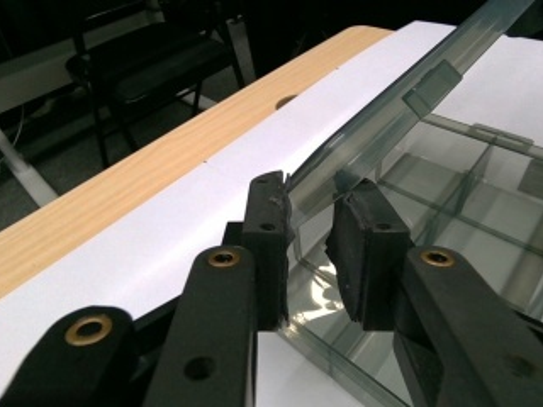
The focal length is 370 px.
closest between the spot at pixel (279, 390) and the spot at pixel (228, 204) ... the spot at pixel (279, 390)
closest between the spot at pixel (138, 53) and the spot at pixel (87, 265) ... the spot at pixel (87, 265)
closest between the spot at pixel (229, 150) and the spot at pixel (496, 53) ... the spot at pixel (229, 150)
